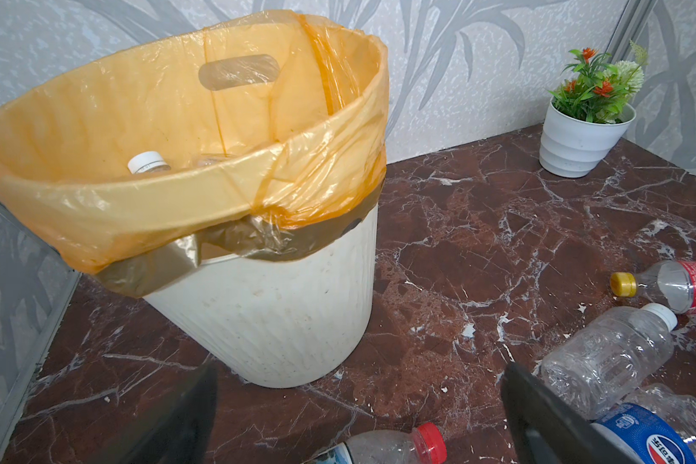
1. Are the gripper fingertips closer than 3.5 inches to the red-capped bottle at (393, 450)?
no
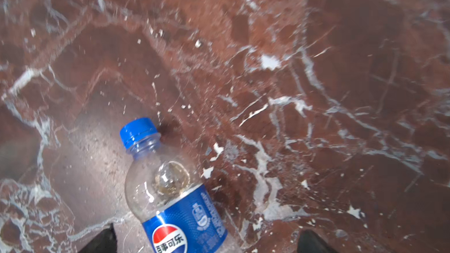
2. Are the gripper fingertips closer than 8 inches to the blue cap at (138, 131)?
yes
